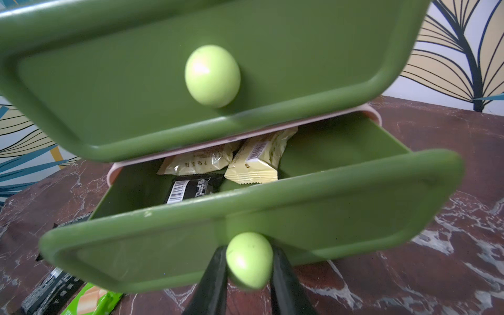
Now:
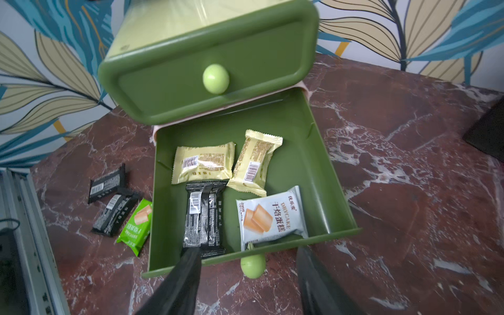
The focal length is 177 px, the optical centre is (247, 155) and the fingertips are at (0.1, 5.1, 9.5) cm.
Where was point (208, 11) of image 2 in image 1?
out of view
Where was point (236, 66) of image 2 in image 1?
[255, 56]
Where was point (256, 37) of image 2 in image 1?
out of view
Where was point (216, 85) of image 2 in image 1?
[212, 88]
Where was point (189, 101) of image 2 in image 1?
[164, 121]
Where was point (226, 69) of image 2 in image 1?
[234, 59]
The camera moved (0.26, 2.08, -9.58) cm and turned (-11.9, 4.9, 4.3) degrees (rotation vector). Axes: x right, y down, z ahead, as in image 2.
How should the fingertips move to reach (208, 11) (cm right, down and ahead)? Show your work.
In image 1: out of view, so can't triangulate
Estimated depth ≈ 16.0 cm
Right of the camera ≈ -3.6 cm
Down from the camera ≈ -12.1 cm
Offset = (right, down, depth) − fingertips = (-3.6, -12.1, 16.0) − (0.1, 5.1, 9.5) = (-3.7, -17.2, 6.5) cm
Between the fingers? no
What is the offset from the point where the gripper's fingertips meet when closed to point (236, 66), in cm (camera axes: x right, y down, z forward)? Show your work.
In image 1: (255, 56)
Lens distortion: small
With the camera's turn undone = (255, 56) rotated by (11.9, -4.9, -4.3) degrees = (230, 0)
Shift in y = 0 − 66 = -66 px
Pixels from centre = 0 − 155 = -155 px
Depth = (focal length × move down − pixels from centre × move ahead) ÷ shift = (177 × 2.08 − (-155) × (-9.58)) ÷ (-66) = (368.16 − 1484.9) ÷ (-66) = -1116.74 ÷ (-66) = 16.9 cm
Right of the camera ≈ -1.1 cm
Down from the camera ≈ -7.9 cm
Offset = (right, down, depth) − fingertips = (-1.1, -7.9, 16.9) − (0.1, 5.1, 9.5) = (-1.2, -13.0, 7.4) cm
Between the fingers? no
